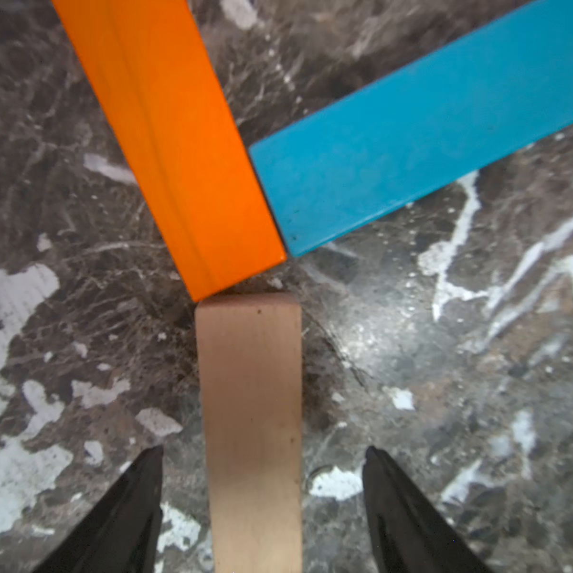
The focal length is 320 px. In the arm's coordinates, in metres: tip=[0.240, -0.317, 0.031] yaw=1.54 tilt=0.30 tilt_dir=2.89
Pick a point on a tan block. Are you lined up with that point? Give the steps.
Tan block: at (252, 396)
Going straight down, the gripper lands at: (262, 463)
Gap right in the picture ~ -0.004 m
Gap up in the picture ~ 0.021 m
Picture right, in the arm's axes = (cos(yaw), sin(yaw)) = (cos(1.54), sin(1.54)) = (0.031, 1.000)
Picture up, in the arm's axes = (-sin(yaw), cos(yaw)) = (-1.000, 0.031)
Move = gap right * picture right + gap up * picture up = -0.004 * (0.031, 1.000) + 0.021 * (-1.000, 0.031) = (-0.021, -0.003) m
Target = tip + move = (0.240, -0.317) + (-0.021, -0.003) = (0.219, -0.320) m
Distance to move = sqrt((-0.021)**2 + (-0.003)**2) = 0.021 m
Lined up (within 0.02 m)? 0.021 >= 0.02, so no
